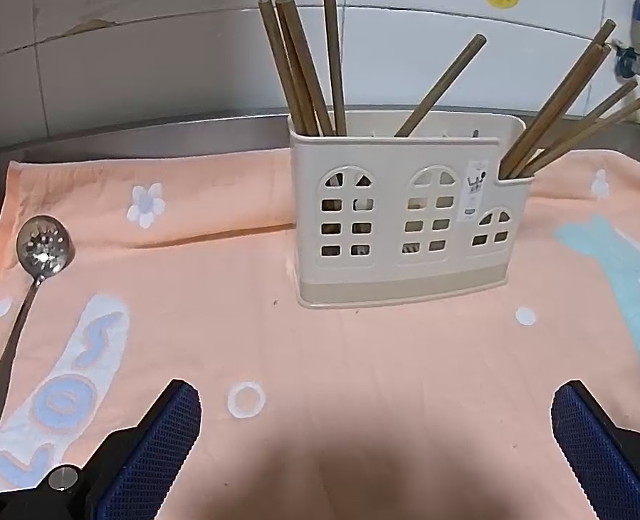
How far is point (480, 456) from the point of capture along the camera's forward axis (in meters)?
0.233

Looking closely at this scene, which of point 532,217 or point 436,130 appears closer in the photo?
point 436,130

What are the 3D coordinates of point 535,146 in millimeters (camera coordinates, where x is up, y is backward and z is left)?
(83, -283, -154)

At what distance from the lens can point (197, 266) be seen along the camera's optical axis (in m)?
0.400

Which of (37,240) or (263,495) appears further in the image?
(37,240)

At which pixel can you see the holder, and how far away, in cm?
(408, 206), 30.8 cm

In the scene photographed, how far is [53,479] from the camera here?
6.8cm

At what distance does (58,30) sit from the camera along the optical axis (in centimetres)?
34.6

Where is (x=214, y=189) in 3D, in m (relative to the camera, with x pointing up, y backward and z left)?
(0.069, -0.428, 0.106)

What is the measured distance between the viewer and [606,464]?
0.070 metres

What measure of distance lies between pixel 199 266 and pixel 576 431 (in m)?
0.361

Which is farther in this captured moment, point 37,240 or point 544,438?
point 37,240

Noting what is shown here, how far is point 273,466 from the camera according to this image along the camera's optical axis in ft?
0.772

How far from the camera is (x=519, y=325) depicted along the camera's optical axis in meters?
0.329

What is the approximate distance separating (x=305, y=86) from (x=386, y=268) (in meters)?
0.155

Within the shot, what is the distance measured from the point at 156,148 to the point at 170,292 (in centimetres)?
14.8

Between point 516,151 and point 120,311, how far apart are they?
344 millimetres

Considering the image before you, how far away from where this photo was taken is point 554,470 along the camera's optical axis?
218 millimetres
